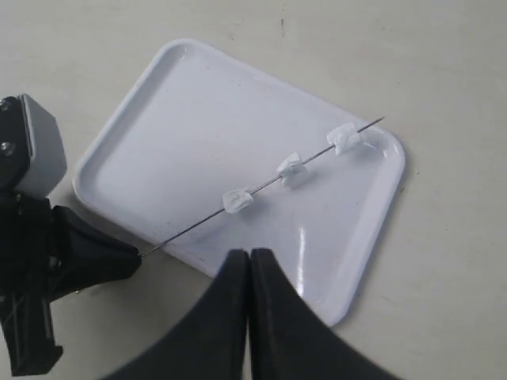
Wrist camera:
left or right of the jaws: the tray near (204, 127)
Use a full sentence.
Measured against the claw, the tray near (204, 127) lies left.
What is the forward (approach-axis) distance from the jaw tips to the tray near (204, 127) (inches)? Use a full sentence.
The tray near (204, 127) lies ahead of the gripper tips, along the gripper axis, by 10.6 in.
